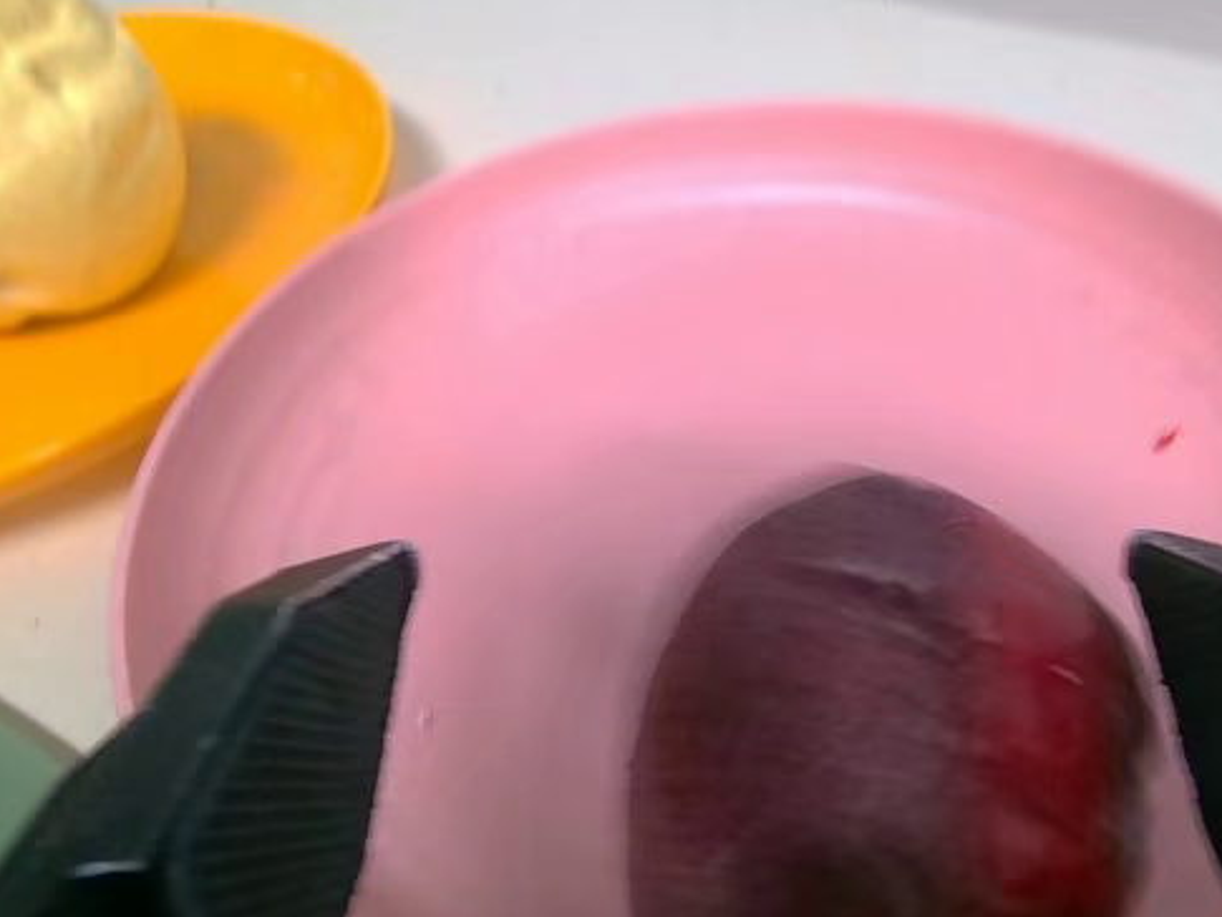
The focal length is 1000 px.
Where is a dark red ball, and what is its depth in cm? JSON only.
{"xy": [898, 779], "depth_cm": 8.7}
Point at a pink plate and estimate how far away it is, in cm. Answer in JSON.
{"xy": [505, 318], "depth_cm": 19.8}
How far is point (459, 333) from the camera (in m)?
0.194
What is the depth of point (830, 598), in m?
0.101
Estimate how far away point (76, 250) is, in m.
0.189
